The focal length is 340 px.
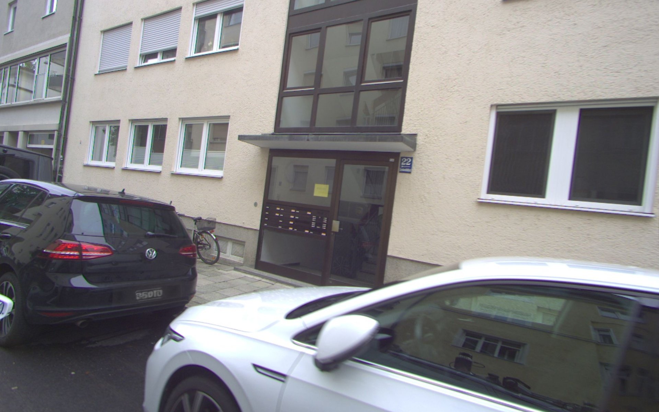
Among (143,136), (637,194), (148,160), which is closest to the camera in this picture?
(637,194)

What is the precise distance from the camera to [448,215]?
5000 mm

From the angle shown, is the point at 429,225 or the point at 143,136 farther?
the point at 143,136

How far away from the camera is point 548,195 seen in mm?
4466

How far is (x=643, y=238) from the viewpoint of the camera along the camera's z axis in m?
3.90

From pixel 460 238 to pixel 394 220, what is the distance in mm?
1024

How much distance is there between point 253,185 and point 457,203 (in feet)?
13.4

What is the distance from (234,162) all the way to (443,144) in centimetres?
440

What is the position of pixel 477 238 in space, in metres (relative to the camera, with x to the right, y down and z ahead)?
(2.08, 0.31, 4.79)

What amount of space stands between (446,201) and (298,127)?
123 inches

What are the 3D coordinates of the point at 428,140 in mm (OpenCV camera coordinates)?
(1499, -1105, 5204)

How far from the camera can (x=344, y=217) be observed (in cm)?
915

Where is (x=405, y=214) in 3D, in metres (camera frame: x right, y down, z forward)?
(1.18, -0.02, 5.32)

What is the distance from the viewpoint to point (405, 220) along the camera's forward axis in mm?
5334

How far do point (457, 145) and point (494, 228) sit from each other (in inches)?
50.0

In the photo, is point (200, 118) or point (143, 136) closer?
point (200, 118)

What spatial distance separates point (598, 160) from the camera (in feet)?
14.0

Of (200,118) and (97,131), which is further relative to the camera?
(97,131)

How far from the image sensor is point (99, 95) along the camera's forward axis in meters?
10.4

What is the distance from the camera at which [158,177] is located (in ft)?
28.4

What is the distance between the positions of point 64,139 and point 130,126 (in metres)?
3.70

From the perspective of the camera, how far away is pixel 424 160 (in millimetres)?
5220

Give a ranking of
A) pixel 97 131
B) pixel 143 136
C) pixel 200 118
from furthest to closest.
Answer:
pixel 97 131 → pixel 143 136 → pixel 200 118
